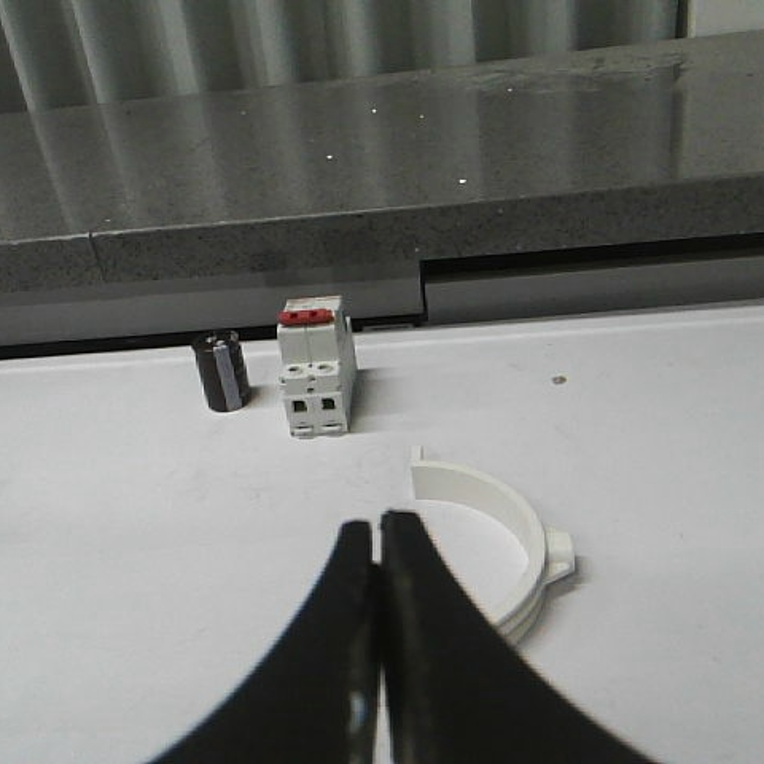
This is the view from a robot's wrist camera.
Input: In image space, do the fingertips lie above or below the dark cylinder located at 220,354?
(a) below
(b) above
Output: a
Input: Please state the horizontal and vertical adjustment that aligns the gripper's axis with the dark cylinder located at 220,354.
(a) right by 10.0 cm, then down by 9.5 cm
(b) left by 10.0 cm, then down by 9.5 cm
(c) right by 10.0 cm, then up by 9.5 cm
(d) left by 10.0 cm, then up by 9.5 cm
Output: b
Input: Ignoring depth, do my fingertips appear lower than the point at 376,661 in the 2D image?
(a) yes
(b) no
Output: b
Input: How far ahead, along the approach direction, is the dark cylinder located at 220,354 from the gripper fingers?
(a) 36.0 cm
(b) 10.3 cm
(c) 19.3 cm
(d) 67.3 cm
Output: a
